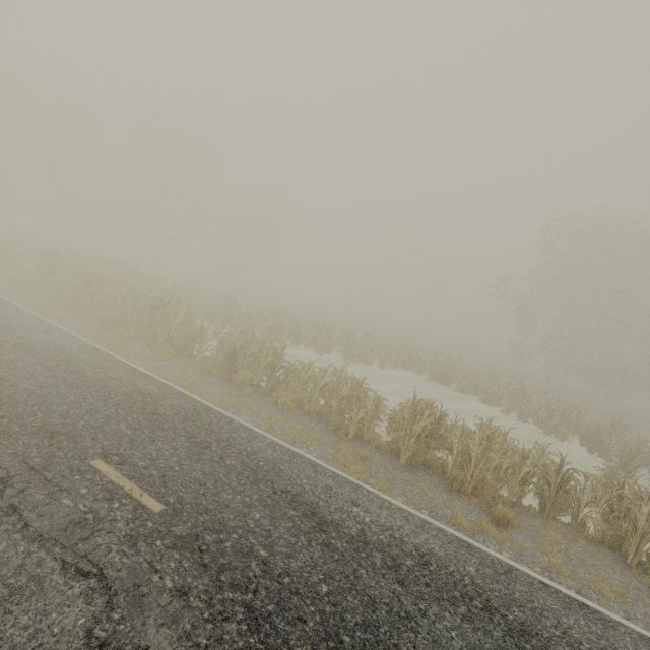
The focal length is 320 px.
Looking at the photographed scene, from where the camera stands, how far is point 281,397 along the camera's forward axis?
11.0 metres

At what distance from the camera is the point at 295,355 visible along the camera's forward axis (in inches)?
803

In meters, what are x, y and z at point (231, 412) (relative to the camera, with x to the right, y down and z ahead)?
(-2.79, 2.61, 9.66)

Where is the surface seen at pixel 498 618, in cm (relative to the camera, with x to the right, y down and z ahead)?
(270, 457, 507)

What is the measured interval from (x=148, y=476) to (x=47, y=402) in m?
3.44

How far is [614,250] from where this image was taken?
29.1 meters

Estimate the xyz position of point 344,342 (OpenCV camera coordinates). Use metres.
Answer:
(1.37, 1.23, 22.48)

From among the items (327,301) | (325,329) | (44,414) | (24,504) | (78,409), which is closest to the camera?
(24,504)

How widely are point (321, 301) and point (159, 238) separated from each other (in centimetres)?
2838

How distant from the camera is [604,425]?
16656 millimetres

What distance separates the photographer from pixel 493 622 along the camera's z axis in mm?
4969

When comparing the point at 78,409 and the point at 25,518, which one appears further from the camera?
the point at 78,409

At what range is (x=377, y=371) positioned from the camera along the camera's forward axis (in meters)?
22.6

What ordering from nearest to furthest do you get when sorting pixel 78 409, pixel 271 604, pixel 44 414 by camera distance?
pixel 271 604
pixel 44 414
pixel 78 409

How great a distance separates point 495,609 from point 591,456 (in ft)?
50.3

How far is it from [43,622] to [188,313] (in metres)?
13.7

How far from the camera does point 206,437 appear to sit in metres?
7.71

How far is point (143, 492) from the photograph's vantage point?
554 centimetres

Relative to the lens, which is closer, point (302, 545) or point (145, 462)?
point (302, 545)

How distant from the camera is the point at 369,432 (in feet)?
34.1

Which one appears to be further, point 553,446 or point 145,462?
point 553,446
